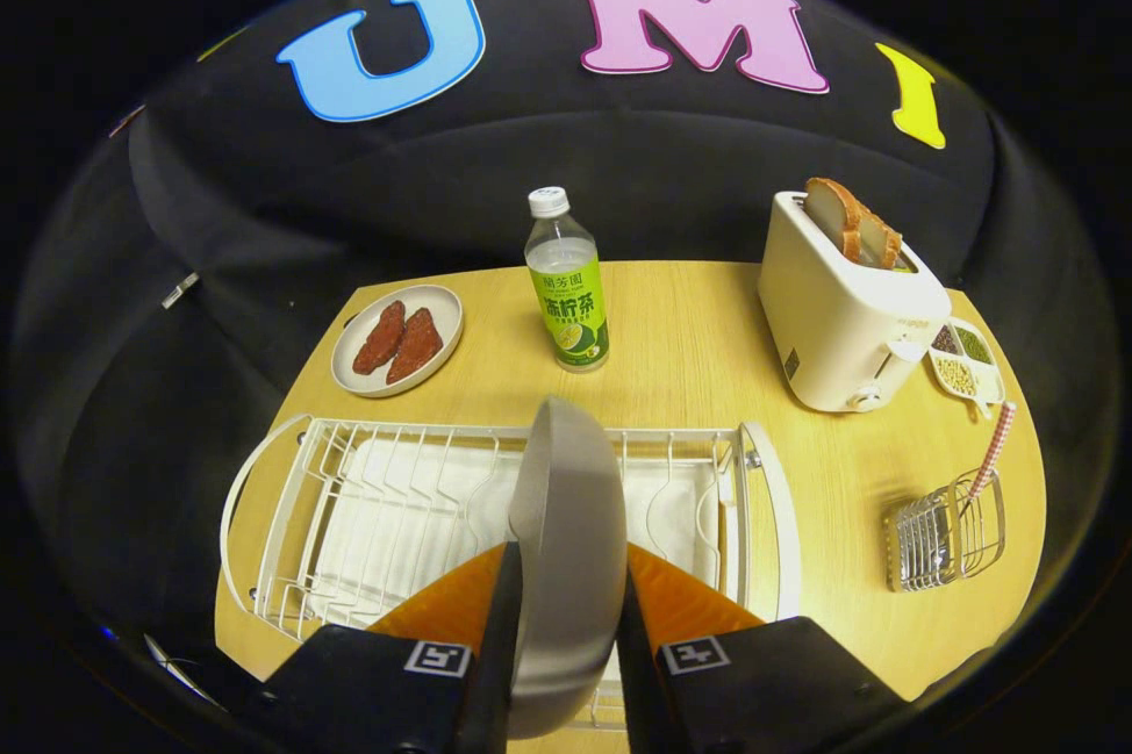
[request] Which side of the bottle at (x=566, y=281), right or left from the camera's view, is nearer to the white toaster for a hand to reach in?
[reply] right
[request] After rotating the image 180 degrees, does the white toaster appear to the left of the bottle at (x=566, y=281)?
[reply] yes
